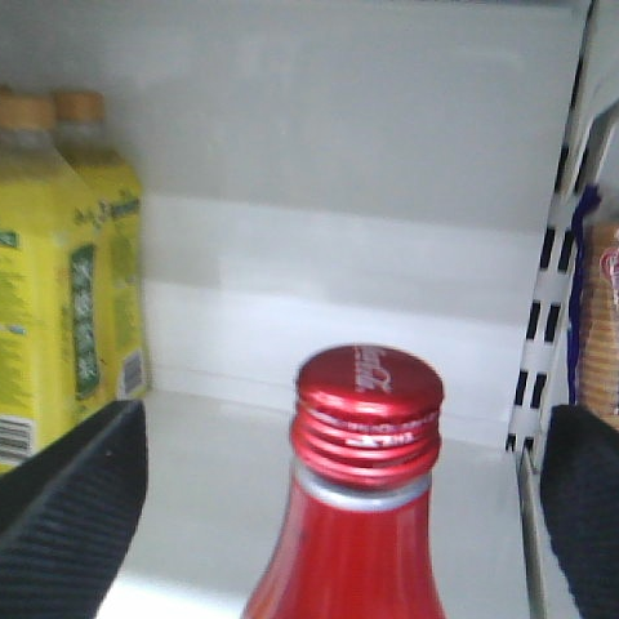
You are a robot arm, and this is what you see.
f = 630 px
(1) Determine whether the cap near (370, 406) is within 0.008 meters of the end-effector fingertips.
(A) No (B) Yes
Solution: A
